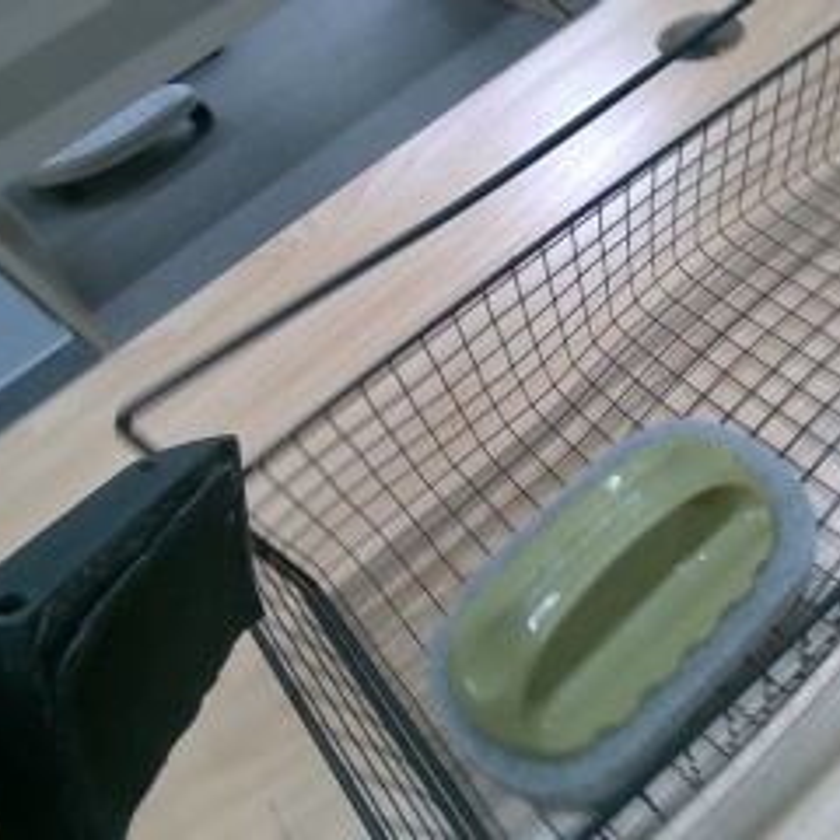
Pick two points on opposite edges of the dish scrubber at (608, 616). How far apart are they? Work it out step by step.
Real size ≈ 13.4 cm
Endpoints: (477, 765), (758, 448)
Size in the image = √((758 - 477)² + (765 - 448)²) = 424 px
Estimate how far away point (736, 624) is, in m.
0.226
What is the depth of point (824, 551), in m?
0.252
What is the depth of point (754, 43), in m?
0.416
